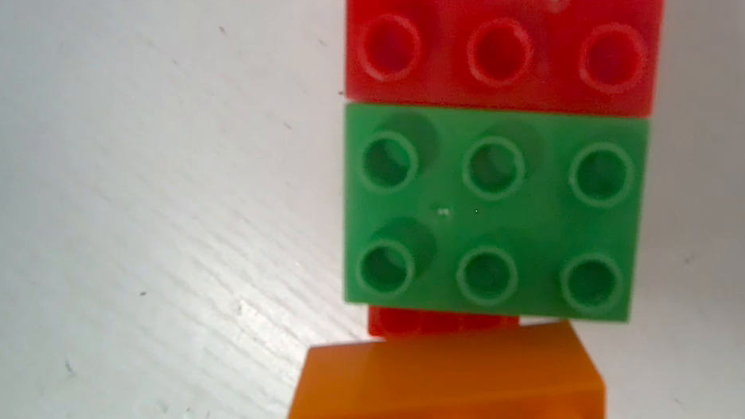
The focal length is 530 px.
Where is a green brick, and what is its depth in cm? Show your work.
Pixel: (490, 199)
Endpoints: (346, 203), (638, 220)
Size in the image = sqrt((638 - 346)**2 + (220 - 203)**2) = 292 px
Physical size ~ 4.5 cm
Depth = focal length * physical size / size in the image = 530 * 4.5 / 292 = 8.2 cm
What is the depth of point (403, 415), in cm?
7.1
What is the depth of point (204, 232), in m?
0.126
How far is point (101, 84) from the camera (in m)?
0.121
